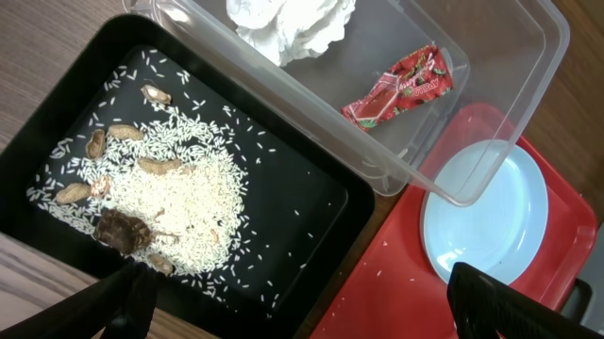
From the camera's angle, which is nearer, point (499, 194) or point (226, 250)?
point (226, 250)

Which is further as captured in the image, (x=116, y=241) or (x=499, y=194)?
(x=499, y=194)

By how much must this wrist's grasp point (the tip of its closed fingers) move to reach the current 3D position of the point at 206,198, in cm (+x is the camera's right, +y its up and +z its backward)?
(-8.9, 0.8, -19.1)

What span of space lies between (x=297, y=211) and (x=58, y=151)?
214 millimetres

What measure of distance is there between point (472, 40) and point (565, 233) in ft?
1.018

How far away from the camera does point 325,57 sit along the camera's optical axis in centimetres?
30.8

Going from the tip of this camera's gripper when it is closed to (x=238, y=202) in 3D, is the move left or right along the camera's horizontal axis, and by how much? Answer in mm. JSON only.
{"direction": "left", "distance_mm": 61}

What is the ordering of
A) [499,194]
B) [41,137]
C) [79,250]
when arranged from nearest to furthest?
[41,137] → [79,250] → [499,194]

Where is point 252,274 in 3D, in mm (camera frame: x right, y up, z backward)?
(-50, -103, -305)

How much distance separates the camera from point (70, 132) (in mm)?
253

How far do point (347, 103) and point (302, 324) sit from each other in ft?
0.724

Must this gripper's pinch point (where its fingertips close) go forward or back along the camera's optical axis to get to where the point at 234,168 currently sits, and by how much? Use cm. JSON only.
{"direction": "forward", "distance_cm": 19.6}

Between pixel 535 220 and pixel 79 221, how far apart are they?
1.665 feet

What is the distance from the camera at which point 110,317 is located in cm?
7.5

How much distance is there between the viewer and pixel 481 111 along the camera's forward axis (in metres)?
0.294

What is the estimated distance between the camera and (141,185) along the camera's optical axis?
0.269m

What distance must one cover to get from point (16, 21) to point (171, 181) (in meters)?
0.170

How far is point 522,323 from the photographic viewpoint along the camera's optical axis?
6.3 centimetres

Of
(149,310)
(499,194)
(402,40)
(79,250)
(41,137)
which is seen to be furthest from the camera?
(499,194)

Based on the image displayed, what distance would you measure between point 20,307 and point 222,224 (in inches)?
6.89

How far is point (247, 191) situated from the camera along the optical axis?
297mm

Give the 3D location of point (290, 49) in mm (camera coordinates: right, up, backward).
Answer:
(-11, 106, -266)

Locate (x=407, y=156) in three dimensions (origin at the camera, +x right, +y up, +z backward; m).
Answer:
(0.115, 0.015, -0.337)

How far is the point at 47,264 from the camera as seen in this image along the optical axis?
0.256 m

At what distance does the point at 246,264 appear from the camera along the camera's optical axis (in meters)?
0.302

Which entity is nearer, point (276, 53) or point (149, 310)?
point (149, 310)

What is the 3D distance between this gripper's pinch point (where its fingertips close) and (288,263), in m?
0.228
